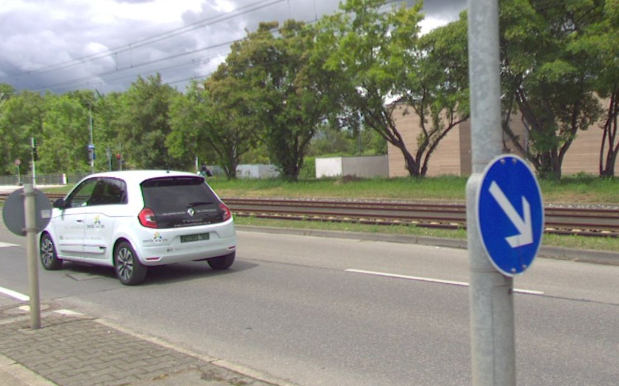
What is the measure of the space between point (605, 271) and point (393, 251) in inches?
146

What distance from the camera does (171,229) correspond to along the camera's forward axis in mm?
7964

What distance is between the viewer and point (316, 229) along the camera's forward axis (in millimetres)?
14057

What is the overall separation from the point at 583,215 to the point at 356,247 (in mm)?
7277

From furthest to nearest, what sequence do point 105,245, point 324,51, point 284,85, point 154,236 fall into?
point 284,85 > point 324,51 > point 105,245 > point 154,236

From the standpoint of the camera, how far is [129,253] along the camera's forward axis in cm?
847

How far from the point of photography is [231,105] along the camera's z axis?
31479 millimetres

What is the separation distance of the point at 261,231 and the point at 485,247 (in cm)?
396

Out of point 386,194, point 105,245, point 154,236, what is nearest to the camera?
point 154,236

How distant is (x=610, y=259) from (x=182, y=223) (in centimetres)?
597

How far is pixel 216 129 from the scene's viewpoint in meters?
38.4

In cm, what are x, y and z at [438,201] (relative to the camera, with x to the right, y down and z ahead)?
(458, 29, 2176)

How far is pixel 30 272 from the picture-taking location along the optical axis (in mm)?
10604

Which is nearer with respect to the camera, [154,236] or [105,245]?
[154,236]

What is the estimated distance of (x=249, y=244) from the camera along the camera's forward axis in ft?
28.2

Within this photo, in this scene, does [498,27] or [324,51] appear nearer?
[498,27]

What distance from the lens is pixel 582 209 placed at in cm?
1728

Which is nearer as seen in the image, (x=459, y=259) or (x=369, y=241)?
(x=459, y=259)

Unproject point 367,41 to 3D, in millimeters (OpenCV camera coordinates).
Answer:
(2433, -6126, 25461)

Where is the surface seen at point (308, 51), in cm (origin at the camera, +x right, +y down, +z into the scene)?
(0, -642, 2876)

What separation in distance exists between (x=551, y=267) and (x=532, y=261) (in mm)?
552

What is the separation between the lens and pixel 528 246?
966cm

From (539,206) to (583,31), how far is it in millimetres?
6230
